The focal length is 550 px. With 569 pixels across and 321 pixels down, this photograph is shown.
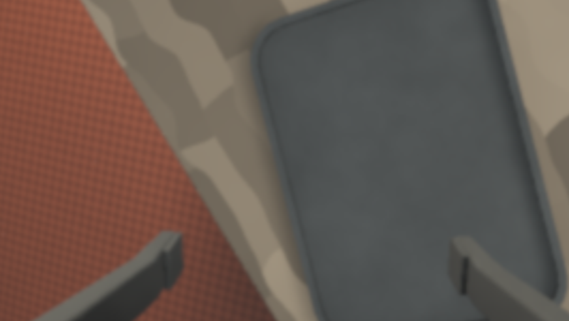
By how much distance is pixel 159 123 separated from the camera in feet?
1.69

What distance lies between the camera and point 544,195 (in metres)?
0.40

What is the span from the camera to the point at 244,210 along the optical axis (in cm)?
49.5

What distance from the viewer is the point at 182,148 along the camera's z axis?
51.0cm

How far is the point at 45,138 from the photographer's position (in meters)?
1.39

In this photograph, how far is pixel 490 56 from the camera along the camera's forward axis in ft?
1.36
